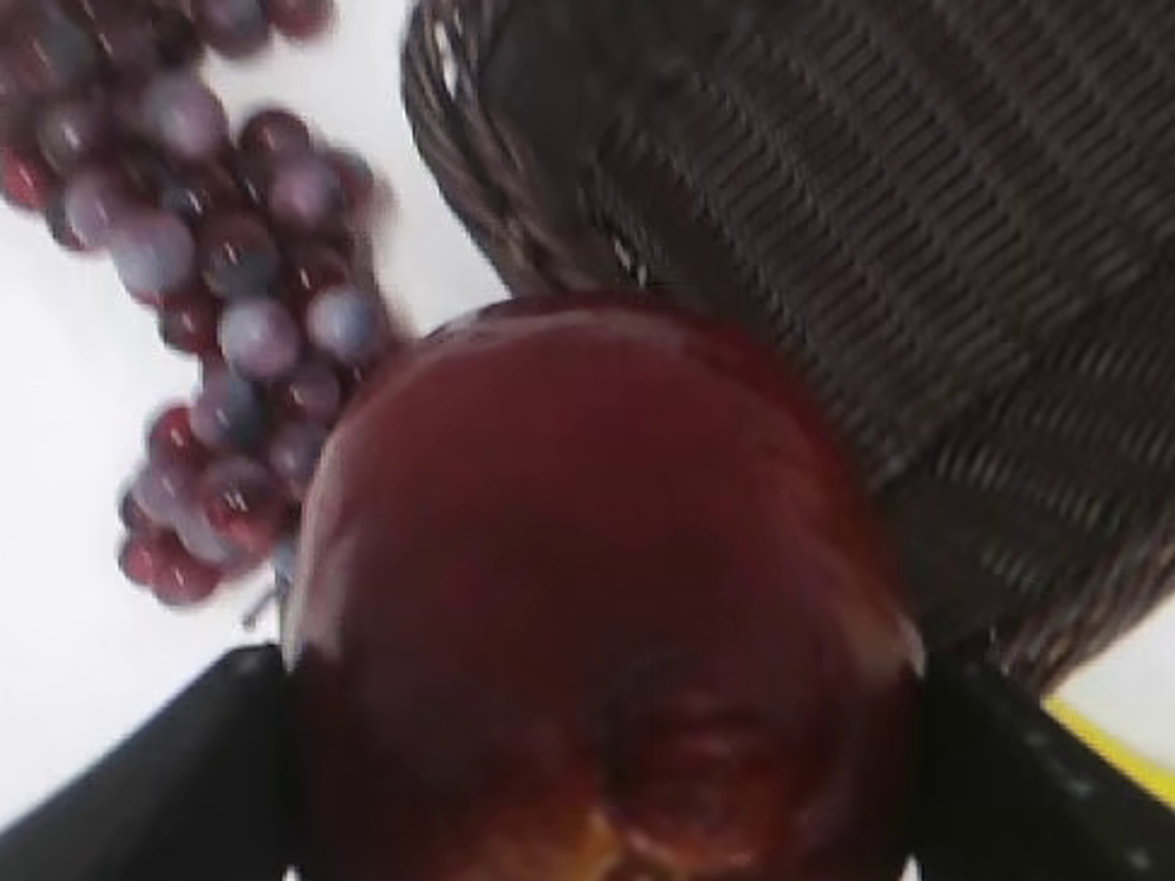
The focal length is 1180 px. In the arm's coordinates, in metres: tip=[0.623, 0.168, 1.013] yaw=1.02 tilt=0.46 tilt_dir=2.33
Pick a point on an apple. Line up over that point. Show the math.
Apple: pixel (601, 677)
Where the gripper would land: (599, 732)
Offset right in the image ≈ -0.004 m
Offset up in the image ≈ 0.010 m
Image right, in the arm's axes = (cos(yaw), sin(yaw)) = (cos(1.02), sin(1.02)) = (0.523, 0.852)
Image up, in the arm's axes = (-sin(yaw), cos(yaw)) = (-0.852, 0.523)
Move = offset right * image right + offset up * image up = -0.004 * (0.523, 0.852) + 0.010 * (-0.852, 0.523) = (-0.011, 0.002) m
New position = tip + move = (0.623, 0.168) + (-0.011, 0.002) = (0.612, 0.170) m
Length of the move = sqrt((-0.011)^2 + 0.002^2) = 0.011 m
Lined up before the move (within 0.02 m)? 0.011 < 0.02, so yes
